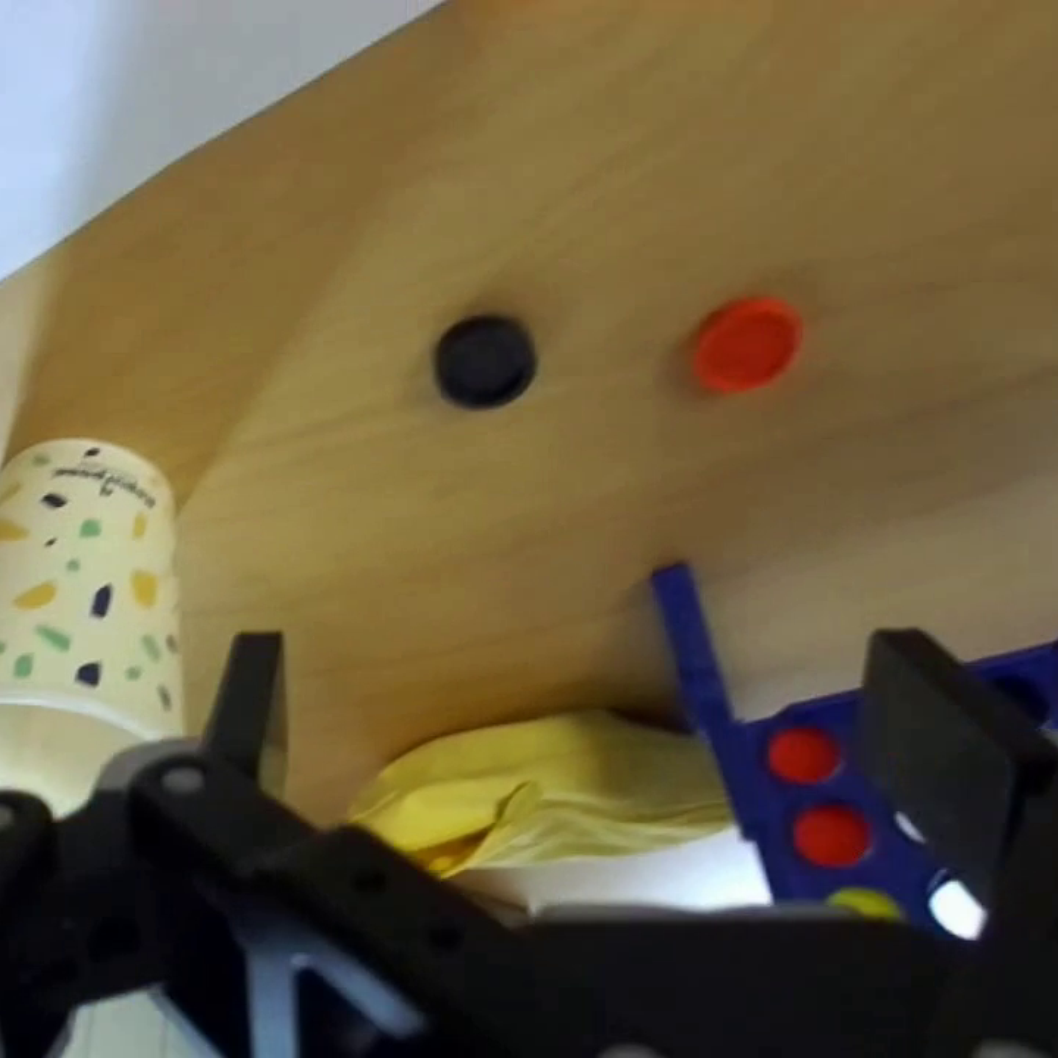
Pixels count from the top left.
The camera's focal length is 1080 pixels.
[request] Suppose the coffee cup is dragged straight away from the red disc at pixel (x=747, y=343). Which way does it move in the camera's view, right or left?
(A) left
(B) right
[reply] A
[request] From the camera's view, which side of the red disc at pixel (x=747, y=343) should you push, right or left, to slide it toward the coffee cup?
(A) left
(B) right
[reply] B
